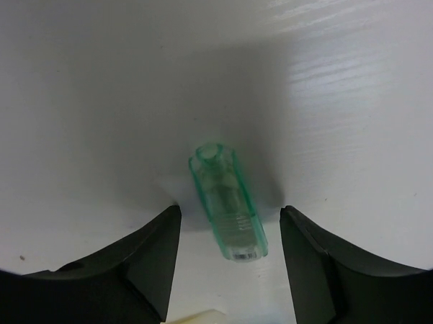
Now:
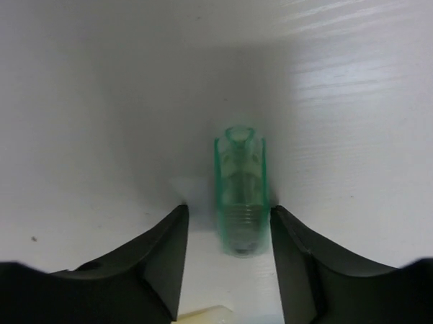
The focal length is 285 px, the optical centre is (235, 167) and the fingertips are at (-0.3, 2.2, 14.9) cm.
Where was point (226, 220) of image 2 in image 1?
[218, 228]
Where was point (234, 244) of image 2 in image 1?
[231, 249]
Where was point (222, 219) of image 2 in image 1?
[215, 226]
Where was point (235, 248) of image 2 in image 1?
[233, 253]
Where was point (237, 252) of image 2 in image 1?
[234, 257]
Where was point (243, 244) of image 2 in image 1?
[240, 249]
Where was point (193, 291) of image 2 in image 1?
[184, 297]
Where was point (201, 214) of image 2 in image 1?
[196, 214]
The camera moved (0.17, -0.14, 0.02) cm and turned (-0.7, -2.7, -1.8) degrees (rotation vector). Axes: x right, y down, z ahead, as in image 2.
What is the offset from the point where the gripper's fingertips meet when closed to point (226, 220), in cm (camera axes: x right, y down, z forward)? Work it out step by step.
Same point in image 1: (218, 228)
Lens distortion: small
Without the rotation = (218, 228) rotated by (0.7, 2.7, 1.8) degrees = (230, 224)
Shift in x = 230 − 226 = 4 px, too small to triangulate
Depth by eye ≈ 13.1 cm
Right of the camera = (x − centre x) × depth / focal length = (226 − 235) × 13.1 / 285 = -0.4 cm
Down from the camera = (y − centre y) × depth / focal length = (220 − 167) × 13.1 / 285 = 2.4 cm
From the fingertips = (right, down, depth) − fingertips = (-0.4, 2.4, 13.1) − (-0.3, 2.2, 14.9) = (-0.1, 0.2, -1.8) cm
Between the fingers? maybe
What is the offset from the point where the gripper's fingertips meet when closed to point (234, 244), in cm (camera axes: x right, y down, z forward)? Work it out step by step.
Same point in image 1: (231, 249)
Lens distortion: small
Without the rotation = (231, 249) rotated by (0.7, 2.7, 1.8) degrees = (242, 245)
Shift in x = 242 − 234 = 8 px, too small to triangulate
Depth by eye ≈ 14.0 cm
Right of the camera = (x − centre x) × depth / focal length = (234 − 235) × 14.0 / 285 = 0.0 cm
Down from the camera = (y − centre y) × depth / focal length = (244 − 167) × 14.0 / 285 = 3.8 cm
From the fingertips = (right, down, depth) − fingertips = (0.0, 3.8, 14.0) − (-0.3, 2.2, 14.9) = (0.3, 1.6, -0.9) cm
Between the fingers? yes
